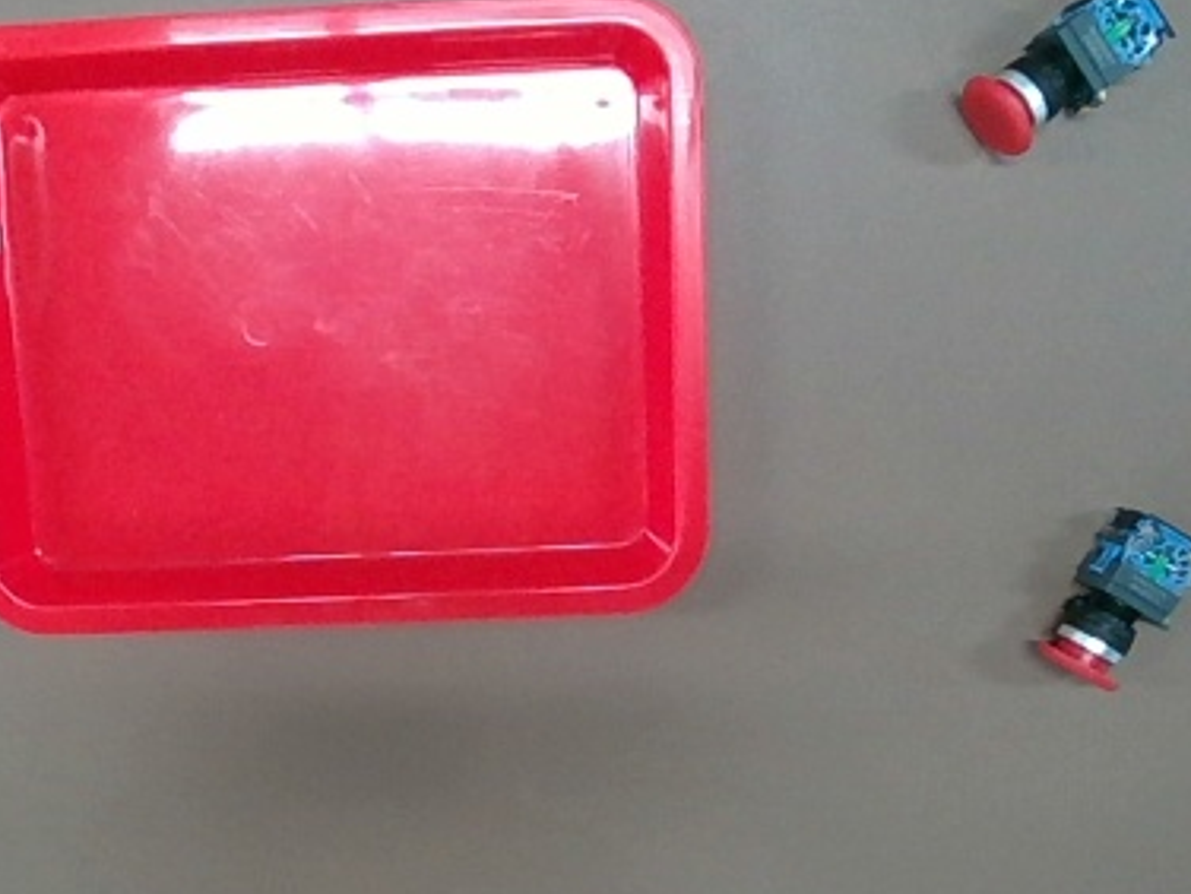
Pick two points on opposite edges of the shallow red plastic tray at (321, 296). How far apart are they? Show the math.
Actual size ~ 26.0 cm
Edge pixels: (304, 9), (330, 621)
Apparent size = sqrt((330 - 304)**2 + (621 - 9)**2) = 613 px
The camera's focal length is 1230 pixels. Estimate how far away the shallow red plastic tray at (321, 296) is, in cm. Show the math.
Distance from the camera = focal length * actual size / apparent size = 1230 * 26.0 / 613 = 52.2 cm
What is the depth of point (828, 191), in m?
0.540
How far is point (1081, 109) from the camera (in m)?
0.531
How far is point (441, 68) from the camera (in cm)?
53.2
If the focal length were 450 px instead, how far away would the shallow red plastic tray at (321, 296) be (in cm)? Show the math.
Distance from the camera = focal length * actual size / apparent size = 450 * 26.0 / 613 = 19.1 cm
